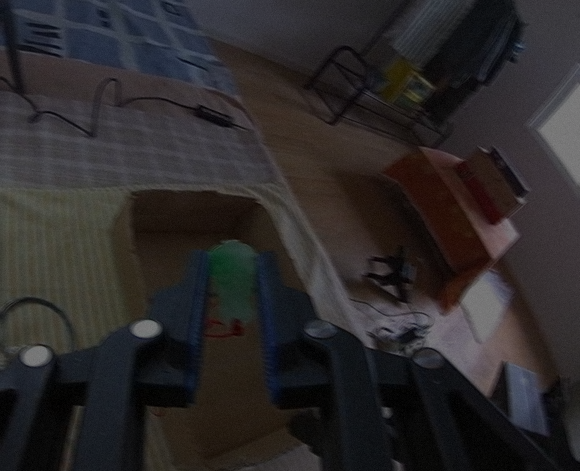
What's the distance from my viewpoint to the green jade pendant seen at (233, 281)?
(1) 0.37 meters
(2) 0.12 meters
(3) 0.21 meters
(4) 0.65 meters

(2)

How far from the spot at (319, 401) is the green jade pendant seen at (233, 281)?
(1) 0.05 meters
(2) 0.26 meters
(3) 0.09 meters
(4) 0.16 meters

(1)

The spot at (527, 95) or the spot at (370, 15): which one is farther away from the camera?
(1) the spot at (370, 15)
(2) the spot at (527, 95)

(2)

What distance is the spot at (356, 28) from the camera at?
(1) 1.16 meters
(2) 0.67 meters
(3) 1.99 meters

(3)

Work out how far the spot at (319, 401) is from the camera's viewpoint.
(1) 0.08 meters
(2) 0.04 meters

(1)

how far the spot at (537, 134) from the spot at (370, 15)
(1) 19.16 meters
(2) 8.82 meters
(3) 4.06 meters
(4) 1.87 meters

(4)

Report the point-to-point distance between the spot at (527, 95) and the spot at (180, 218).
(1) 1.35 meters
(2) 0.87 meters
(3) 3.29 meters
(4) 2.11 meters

(3)

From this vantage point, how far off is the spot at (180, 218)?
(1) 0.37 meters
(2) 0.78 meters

(1)

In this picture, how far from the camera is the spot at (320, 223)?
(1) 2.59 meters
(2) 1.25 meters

(2)

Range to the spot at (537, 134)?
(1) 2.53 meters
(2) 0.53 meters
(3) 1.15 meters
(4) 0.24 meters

(1)

